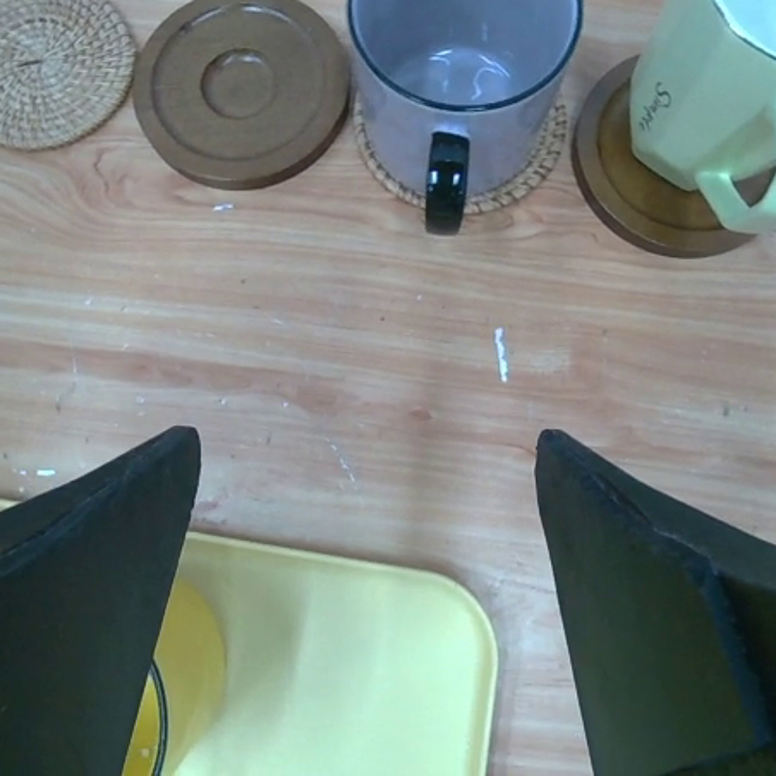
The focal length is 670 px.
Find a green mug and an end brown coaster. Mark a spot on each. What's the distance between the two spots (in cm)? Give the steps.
Green mug: at (769, 45), depth ~ 21.5 cm
End brown coaster: at (648, 210), depth ~ 32.0 cm
Difference across the image ~ 3.0 cm
Depth difference = 32.0 - 21.5 = 10.5 cm
Straight-line distance = sqrt(difference across the image**2 + depth difference**2) = sqrt(3.0**2 + 10.5**2) = 10.9 cm
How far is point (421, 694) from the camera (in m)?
0.284
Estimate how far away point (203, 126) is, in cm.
33.4
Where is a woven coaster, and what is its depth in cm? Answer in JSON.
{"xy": [42, 55], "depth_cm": 34.7}
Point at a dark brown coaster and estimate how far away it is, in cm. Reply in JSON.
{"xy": [244, 71], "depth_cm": 34.2}
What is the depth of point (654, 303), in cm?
32.1
